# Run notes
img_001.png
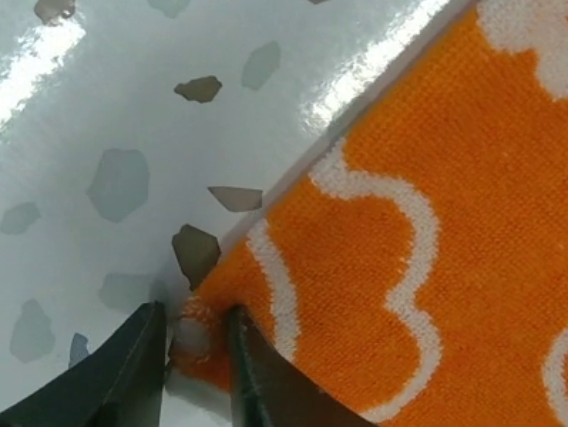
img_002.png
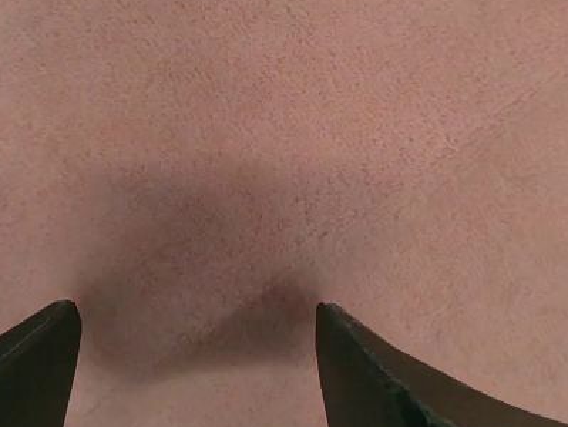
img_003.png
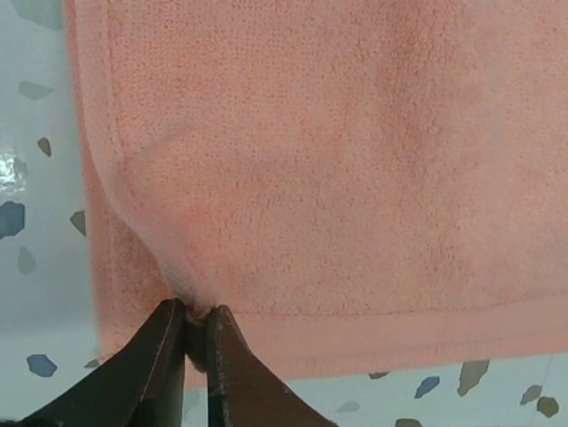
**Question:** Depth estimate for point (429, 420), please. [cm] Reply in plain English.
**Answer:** Maybe 22.3 cm.

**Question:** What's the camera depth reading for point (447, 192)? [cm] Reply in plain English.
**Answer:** 17.7 cm or so.

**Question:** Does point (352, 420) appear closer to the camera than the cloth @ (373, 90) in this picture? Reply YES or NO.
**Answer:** NO

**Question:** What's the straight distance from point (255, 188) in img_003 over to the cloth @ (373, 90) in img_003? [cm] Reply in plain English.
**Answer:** They're about 4.3 cm apart.

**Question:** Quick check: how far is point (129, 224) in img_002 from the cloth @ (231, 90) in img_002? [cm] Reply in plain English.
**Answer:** ~4.5 cm

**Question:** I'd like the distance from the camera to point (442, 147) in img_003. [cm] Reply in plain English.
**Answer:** Somewhere near 17.1 cm.

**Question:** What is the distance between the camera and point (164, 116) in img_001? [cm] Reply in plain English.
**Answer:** Point (164, 116) in img_001 sits about 12.7 cm away.

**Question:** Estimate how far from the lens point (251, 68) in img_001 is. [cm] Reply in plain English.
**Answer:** Roughly 12.6 cm.

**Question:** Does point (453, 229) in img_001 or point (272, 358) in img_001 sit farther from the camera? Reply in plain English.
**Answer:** Point (453, 229) in img_001 is further away.

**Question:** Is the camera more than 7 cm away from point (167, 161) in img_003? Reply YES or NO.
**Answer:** YES

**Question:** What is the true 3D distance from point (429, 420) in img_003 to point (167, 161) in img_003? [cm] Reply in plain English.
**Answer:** approx 14.9 cm

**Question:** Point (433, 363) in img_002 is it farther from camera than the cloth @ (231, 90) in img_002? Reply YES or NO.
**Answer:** YES

